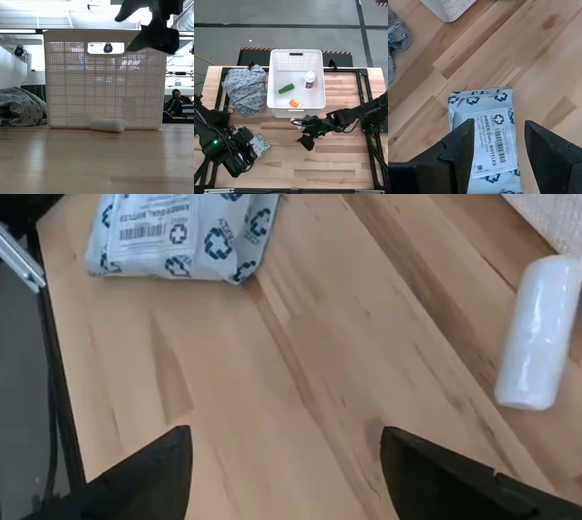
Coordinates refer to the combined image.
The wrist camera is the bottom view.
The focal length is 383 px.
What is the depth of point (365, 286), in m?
0.26
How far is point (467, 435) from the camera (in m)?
0.22
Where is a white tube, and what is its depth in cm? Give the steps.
Pixel: (537, 334)
Endpoints: (523, 409), (556, 256)
Size in pixels = sqrt((556 - 523)^2 + (409 - 256)^2) = 157 px
Actual size ≈ 8.1 cm
Depth = focal length * actual size / size in pixels = 383 * 8.1 / 157 = 19.8 cm
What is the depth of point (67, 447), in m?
0.37
